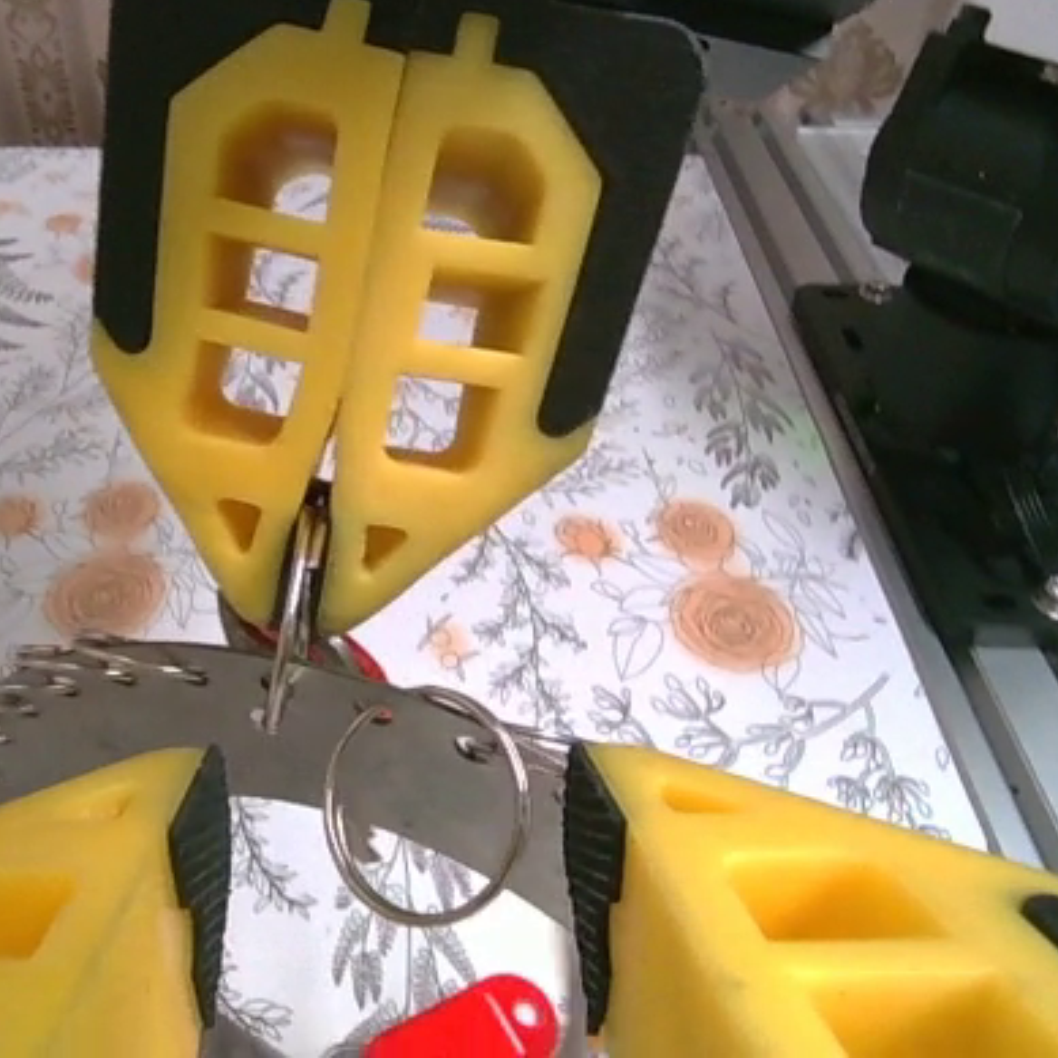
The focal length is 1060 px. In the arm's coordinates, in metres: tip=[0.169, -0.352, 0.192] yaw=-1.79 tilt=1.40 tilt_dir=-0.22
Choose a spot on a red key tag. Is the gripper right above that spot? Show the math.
Red key tag: pixel (499, 1018)
Going straight down, the gripper lands: below the picture
Gap right in the picture: about 0.017 m
Gap up in the picture: about 0.054 m
Picture right, in the arm's axes = (cos(yaw), sin(yaw)) = (cos(-1.79), sin(-1.79)) = (-0.217, -0.976)
Picture up, in the arm's axes = (-sin(yaw), cos(yaw)) = (0.976, -0.217)
Move = gap right * picture right + gap up * picture up = 0.017 * (-0.217, -0.976) + 0.054 * (0.976, -0.217) = (0.049, -0.028) m
New position = tip + move = (0.169, -0.352) + (0.049, -0.028) = (0.218, -0.380) m
Length of the move = sqrt(0.049^2 + (-0.028)^2) = 0.056 m
Lined up (within 0.02 m)? 0.056 >= 0.02, so no
